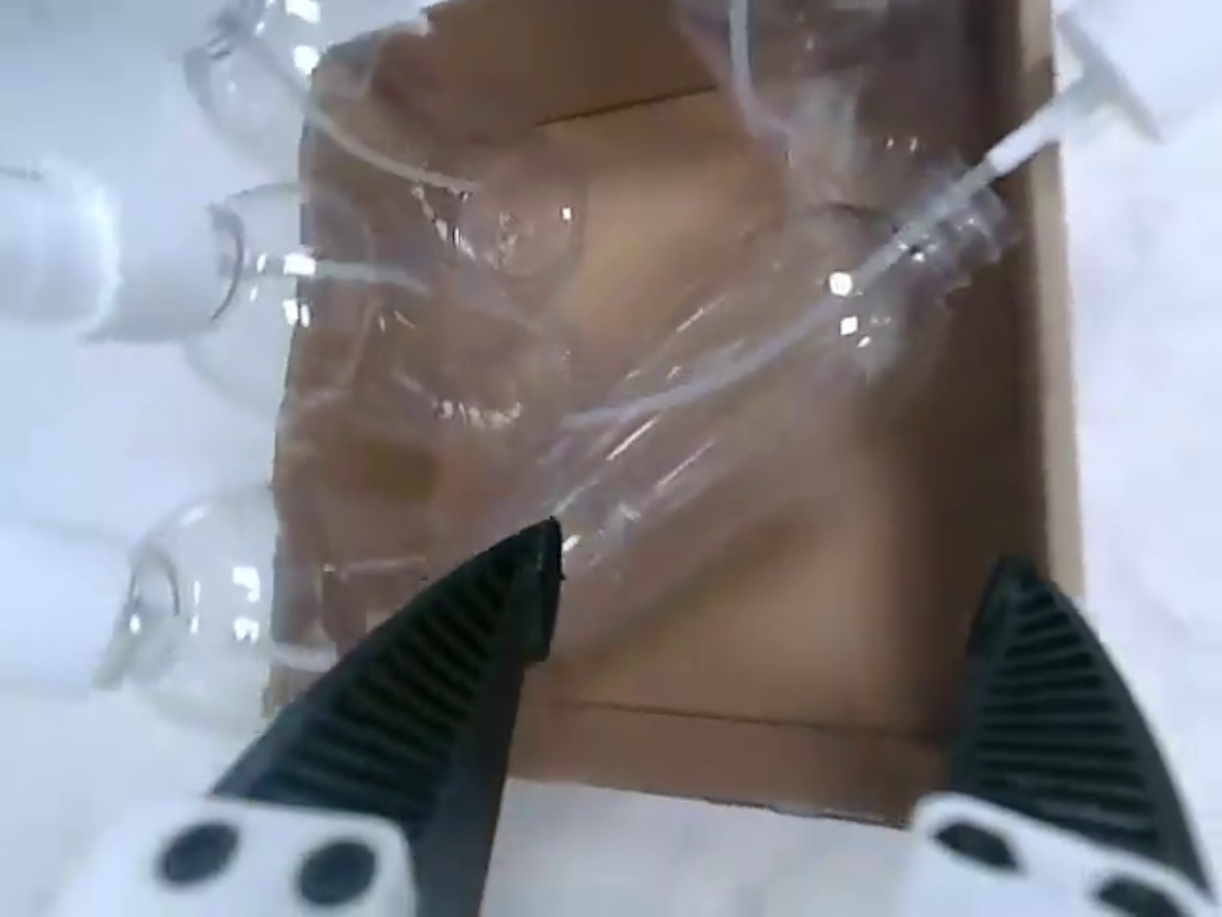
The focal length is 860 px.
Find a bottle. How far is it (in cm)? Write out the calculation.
Pixel: (201, 616)
Edge pixels: (216, 493), (216, 728)
Size in pixels = 728 − 493 = 235 px
True size ≈ 7.3 cm
Depth = focal length × true size ÷ size in pixels = 860 × 7.3 ÷ 235 = 26.7 cm
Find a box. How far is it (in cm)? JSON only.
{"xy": [787, 639], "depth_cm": 19.6}
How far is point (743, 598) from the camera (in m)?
0.202
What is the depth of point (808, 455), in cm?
20.3
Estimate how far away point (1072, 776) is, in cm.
8.4
